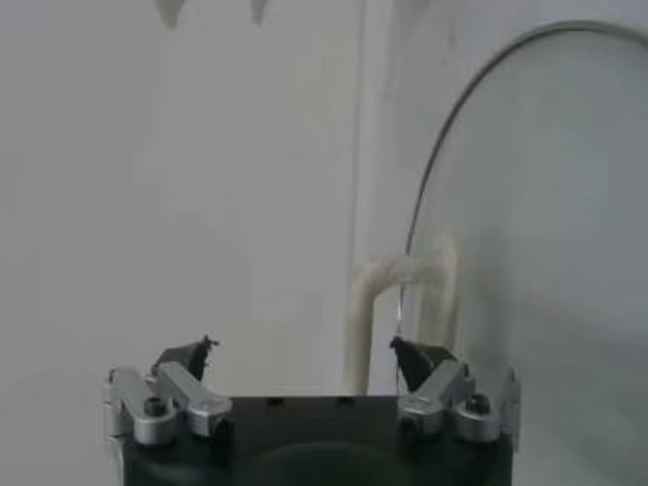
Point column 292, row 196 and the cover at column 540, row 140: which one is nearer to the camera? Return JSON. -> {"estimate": "cover at column 540, row 140"}
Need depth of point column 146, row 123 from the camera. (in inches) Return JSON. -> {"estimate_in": 22.7}
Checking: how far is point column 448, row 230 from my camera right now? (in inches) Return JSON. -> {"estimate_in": 12.1}
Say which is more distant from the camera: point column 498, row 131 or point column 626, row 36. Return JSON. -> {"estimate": "point column 498, row 131"}
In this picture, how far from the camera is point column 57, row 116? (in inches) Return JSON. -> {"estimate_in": 22.0}
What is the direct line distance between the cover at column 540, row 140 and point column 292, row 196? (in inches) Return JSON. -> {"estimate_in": 16.3}
